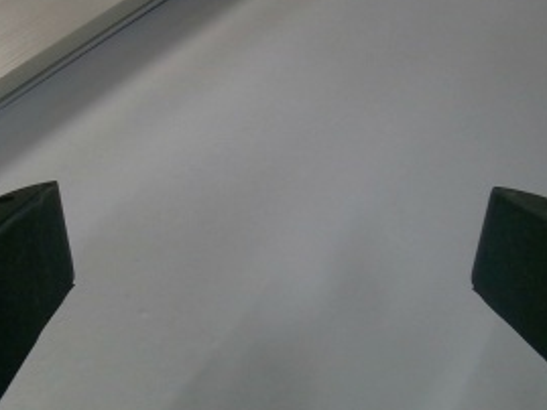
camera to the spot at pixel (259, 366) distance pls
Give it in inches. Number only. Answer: 5.6
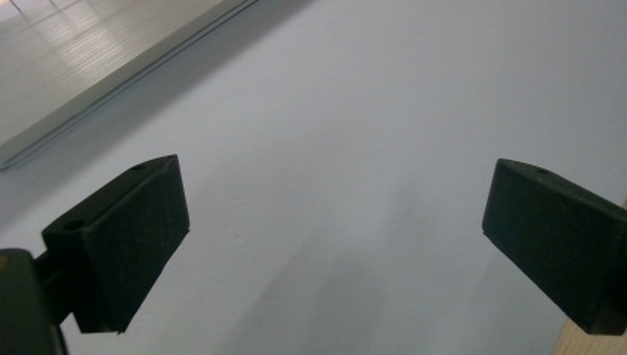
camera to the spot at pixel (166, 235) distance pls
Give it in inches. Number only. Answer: 3.4
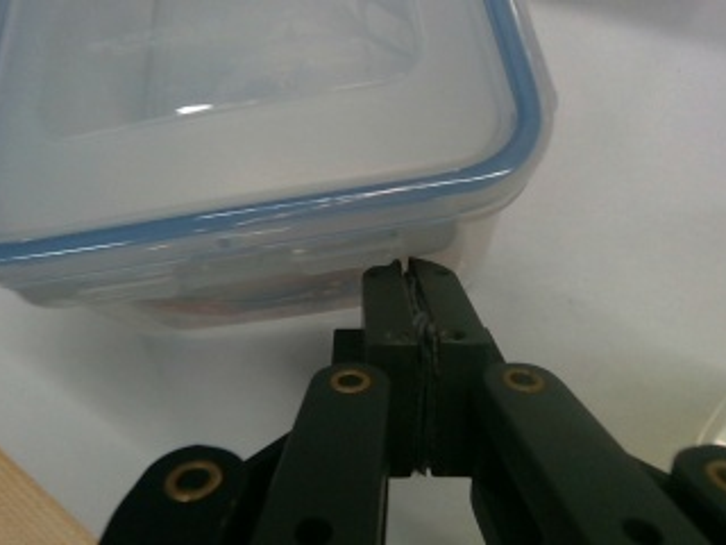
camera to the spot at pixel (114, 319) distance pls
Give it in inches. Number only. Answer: 6.3
